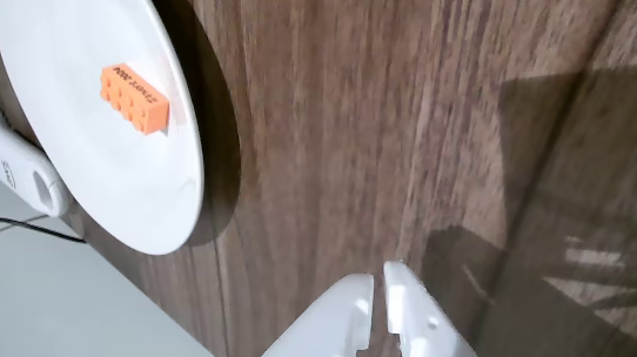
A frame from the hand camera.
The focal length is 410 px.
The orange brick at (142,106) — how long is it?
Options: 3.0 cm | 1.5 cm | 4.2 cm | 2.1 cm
4.2 cm
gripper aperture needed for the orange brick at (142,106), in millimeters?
19 mm
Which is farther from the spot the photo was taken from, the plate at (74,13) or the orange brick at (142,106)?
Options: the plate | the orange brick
the plate
